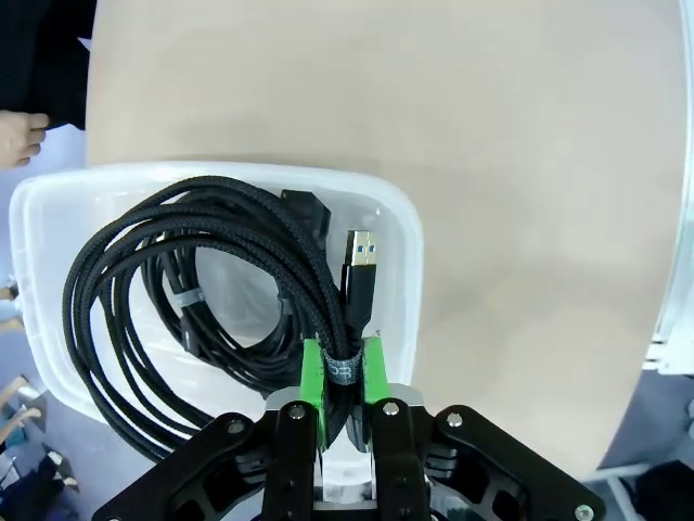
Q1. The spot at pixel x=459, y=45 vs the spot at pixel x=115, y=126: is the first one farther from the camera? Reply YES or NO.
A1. NO

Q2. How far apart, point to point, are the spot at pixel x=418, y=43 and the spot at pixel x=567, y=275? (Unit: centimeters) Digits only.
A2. 23.2

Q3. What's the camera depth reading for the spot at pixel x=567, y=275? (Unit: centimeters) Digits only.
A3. 30.7

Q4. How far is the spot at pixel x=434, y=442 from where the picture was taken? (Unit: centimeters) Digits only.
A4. 9.9

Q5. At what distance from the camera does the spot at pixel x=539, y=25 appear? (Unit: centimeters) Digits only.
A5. 25.4

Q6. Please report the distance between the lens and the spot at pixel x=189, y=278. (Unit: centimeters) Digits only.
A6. 29.6

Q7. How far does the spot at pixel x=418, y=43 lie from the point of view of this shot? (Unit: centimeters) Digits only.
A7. 27.6

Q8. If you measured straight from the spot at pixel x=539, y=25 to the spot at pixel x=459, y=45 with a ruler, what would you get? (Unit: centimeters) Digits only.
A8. 7.5

